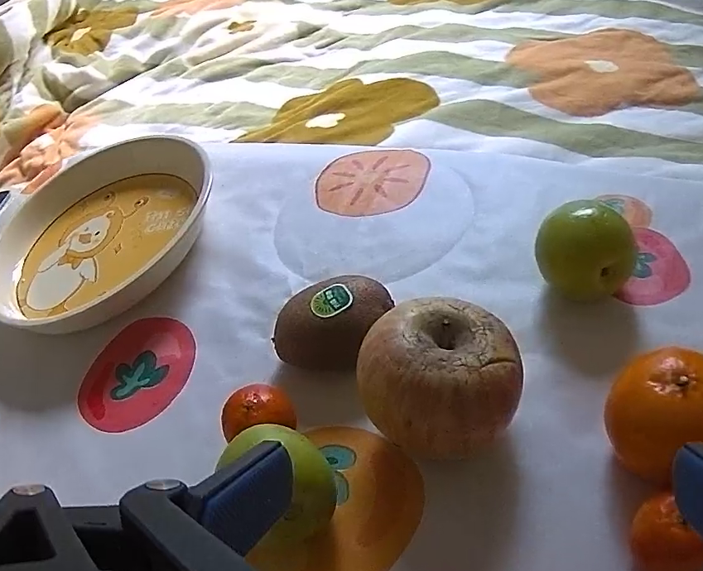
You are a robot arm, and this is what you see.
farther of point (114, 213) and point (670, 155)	Point (670, 155)
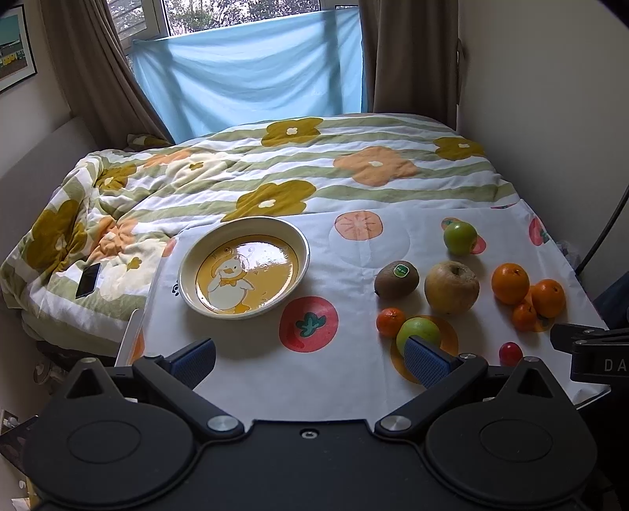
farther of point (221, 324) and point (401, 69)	Point (401, 69)
